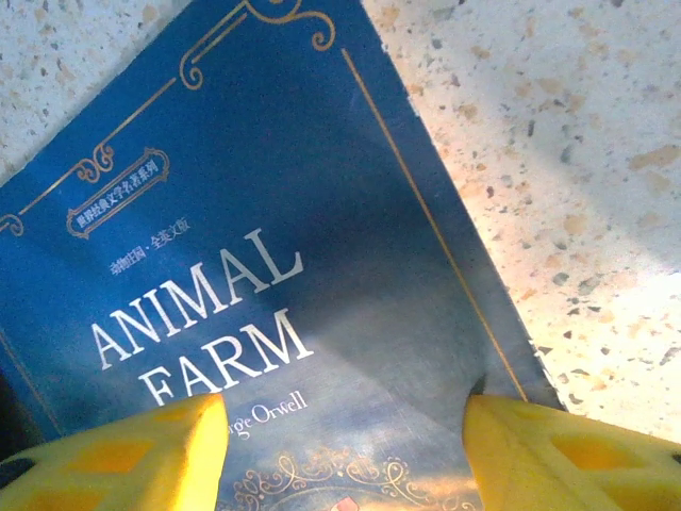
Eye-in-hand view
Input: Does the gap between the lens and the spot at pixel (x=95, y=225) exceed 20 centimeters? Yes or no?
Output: no
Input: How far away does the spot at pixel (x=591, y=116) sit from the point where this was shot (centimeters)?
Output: around 7.5 centimeters
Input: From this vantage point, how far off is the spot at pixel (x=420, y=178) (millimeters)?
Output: around 88 millimeters
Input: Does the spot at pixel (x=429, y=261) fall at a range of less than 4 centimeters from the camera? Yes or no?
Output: no
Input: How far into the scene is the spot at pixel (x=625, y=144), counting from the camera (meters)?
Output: around 0.075 meters
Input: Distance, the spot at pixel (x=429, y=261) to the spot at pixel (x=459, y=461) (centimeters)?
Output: around 5.0 centimeters
